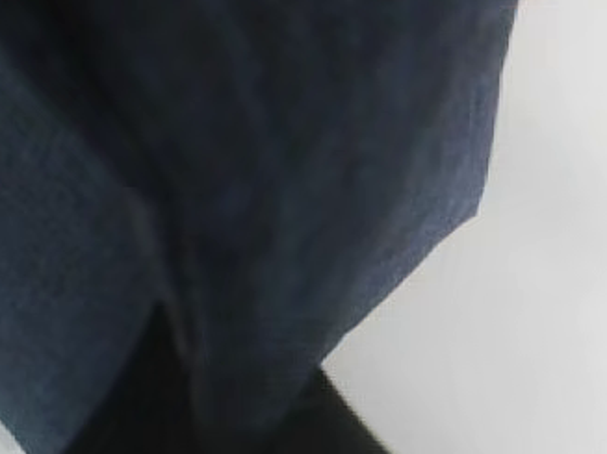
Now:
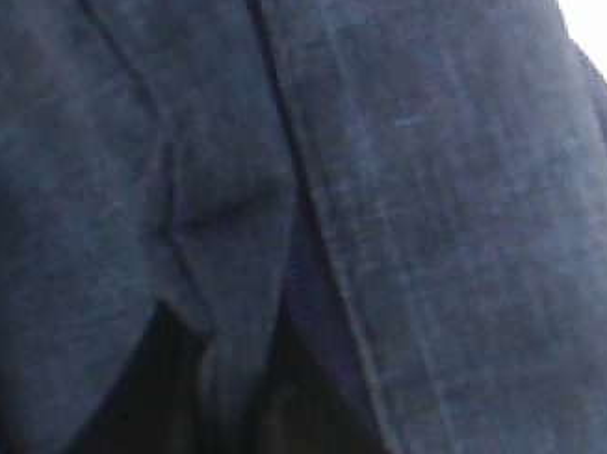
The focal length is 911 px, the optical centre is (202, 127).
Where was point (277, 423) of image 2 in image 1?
on the gripper
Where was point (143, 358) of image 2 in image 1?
on the gripper
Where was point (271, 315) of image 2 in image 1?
moved
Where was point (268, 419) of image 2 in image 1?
on the gripper
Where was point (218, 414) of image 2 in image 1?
on the gripper
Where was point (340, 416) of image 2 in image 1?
on the gripper
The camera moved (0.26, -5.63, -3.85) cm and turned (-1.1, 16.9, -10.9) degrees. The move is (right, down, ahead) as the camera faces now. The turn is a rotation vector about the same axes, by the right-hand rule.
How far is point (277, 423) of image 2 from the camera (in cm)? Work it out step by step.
Same point in image 1: it moves with the camera, so can't triangulate
Depth ≈ 8.6 cm
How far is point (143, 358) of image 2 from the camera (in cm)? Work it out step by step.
Same point in image 1: it moves with the camera, so can't triangulate
Depth ≈ 9.9 cm
